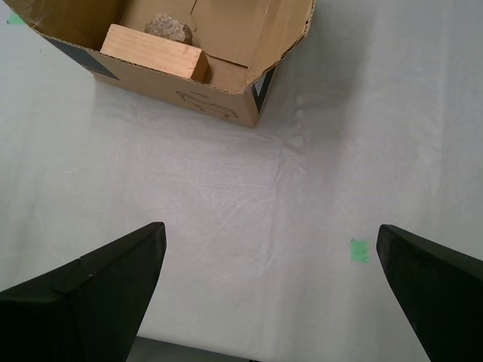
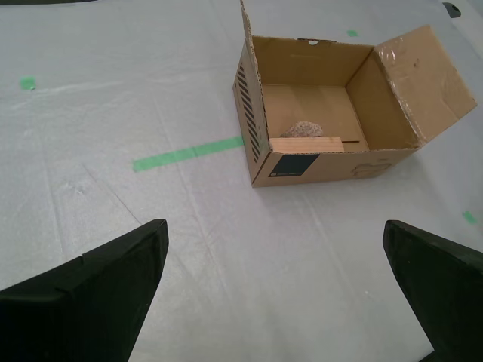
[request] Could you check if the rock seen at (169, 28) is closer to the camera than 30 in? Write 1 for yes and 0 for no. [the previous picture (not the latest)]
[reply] 1
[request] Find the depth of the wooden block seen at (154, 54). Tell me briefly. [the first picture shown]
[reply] Looks like 11.9 in.
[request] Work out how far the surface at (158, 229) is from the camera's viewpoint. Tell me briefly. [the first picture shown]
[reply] Approximately 4.0 in.
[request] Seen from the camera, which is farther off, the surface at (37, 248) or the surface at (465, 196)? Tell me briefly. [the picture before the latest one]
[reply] I think the surface at (37, 248).
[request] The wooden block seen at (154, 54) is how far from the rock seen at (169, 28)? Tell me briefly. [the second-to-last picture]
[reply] I get 1.9 in.
